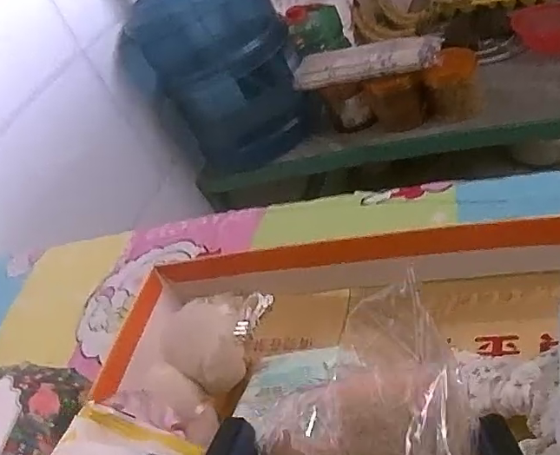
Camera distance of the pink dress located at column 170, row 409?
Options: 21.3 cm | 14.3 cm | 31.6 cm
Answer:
21.3 cm
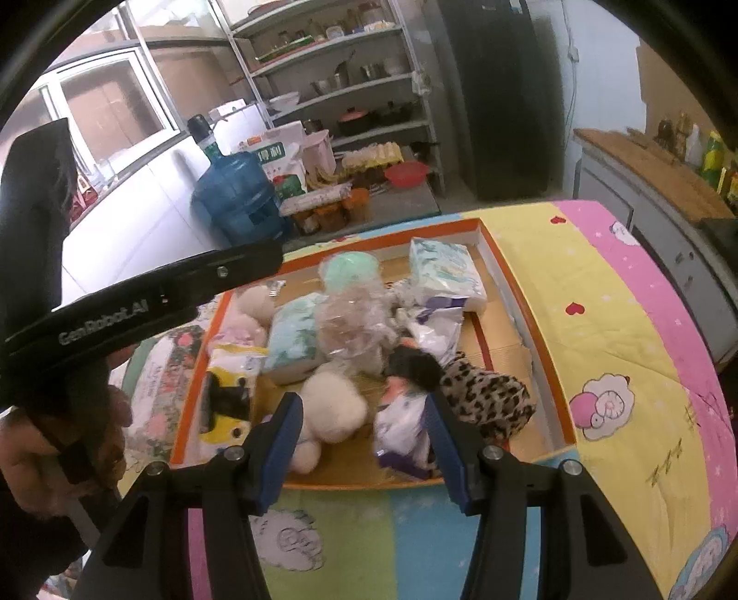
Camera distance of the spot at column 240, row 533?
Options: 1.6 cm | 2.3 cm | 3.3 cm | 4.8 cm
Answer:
4.8 cm
